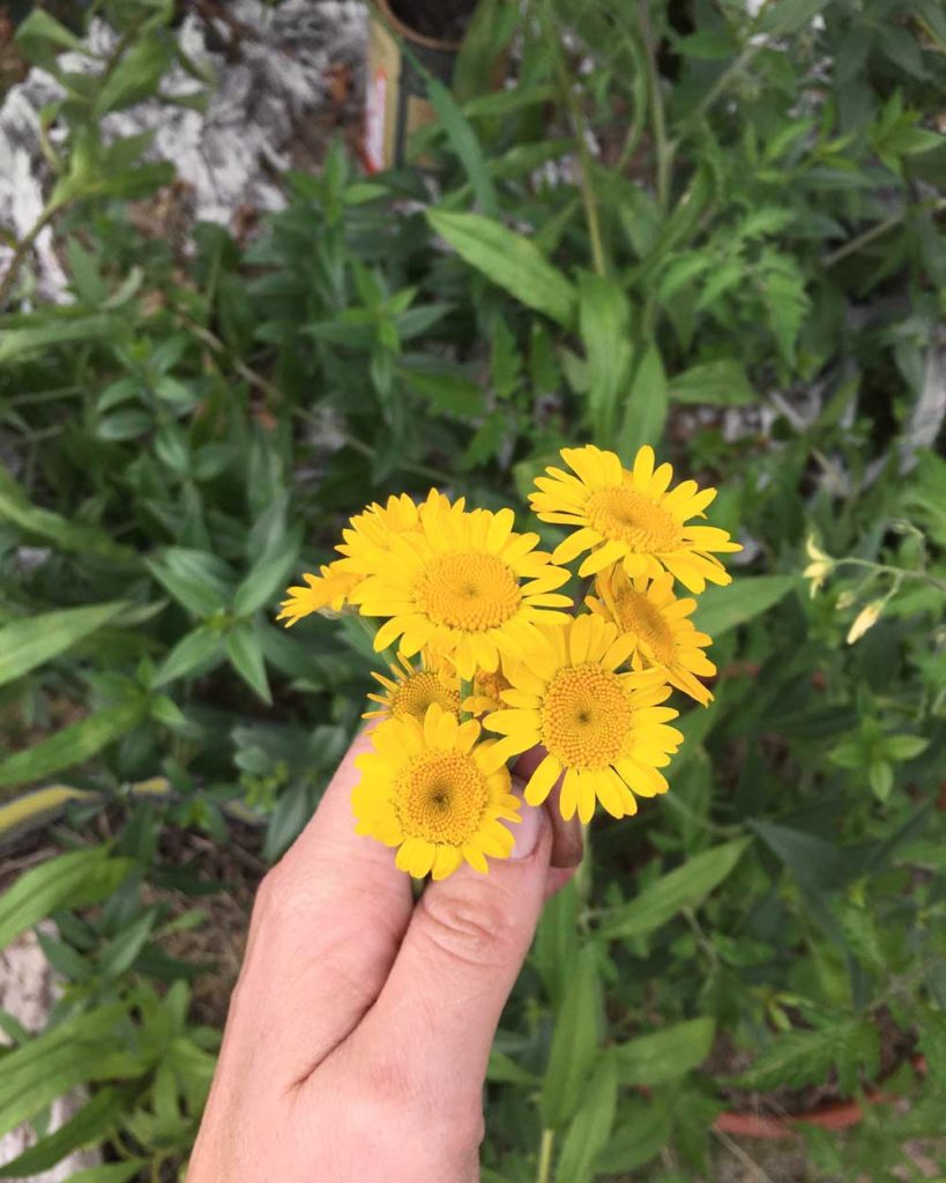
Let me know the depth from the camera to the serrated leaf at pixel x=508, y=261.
419 millimeters.
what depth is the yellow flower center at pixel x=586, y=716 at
256 millimeters.
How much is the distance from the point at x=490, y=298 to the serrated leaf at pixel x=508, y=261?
79 millimeters.
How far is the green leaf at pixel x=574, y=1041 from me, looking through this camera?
374 millimeters.
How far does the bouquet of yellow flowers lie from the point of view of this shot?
249 millimeters.
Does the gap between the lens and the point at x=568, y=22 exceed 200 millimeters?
Yes.
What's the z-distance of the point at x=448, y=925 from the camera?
291 millimeters.
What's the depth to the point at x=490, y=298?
498 millimeters.
